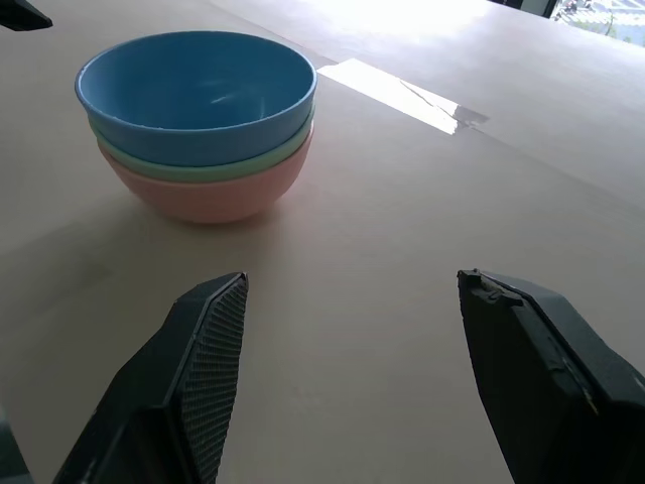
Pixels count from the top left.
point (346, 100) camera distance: 15.1 in
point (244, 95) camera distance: 11.1 in
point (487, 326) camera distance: 3.3 in
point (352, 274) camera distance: 9.2 in
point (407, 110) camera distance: 14.9 in
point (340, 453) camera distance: 6.5 in
